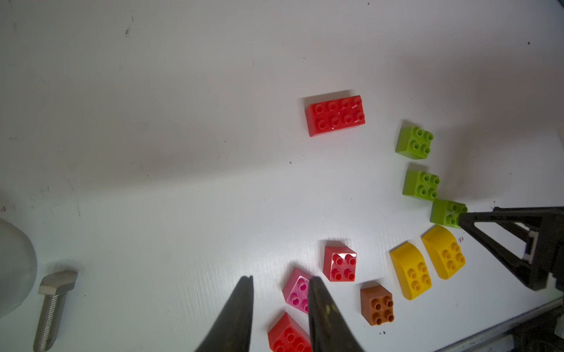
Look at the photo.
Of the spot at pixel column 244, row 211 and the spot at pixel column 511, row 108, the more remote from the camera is the spot at pixel column 511, row 108.
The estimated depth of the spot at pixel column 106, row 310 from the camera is 19.7 cm.
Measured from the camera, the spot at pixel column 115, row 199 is 19.8 cm away.
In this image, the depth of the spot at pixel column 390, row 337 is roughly 26.2 cm.
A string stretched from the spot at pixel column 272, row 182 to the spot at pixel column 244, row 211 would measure 4.5 cm.
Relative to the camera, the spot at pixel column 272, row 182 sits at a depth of 22.9 cm.
